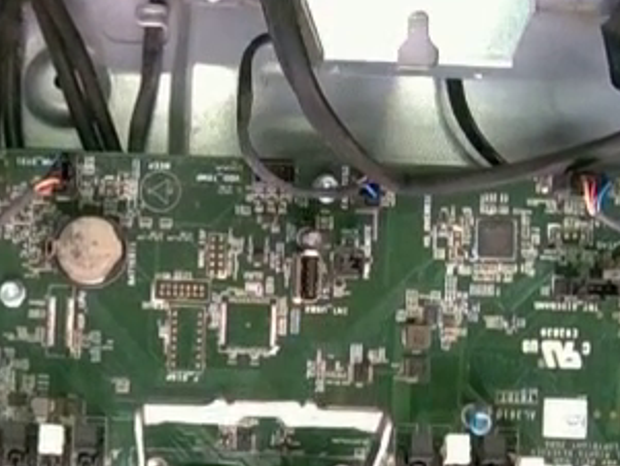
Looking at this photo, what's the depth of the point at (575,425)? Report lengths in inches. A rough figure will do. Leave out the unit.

10

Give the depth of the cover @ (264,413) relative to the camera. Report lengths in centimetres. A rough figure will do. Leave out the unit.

25

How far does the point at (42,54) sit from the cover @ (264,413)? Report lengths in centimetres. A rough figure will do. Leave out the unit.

14

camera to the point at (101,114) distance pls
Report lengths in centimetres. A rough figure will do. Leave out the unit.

26

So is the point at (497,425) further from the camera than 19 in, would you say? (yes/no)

no

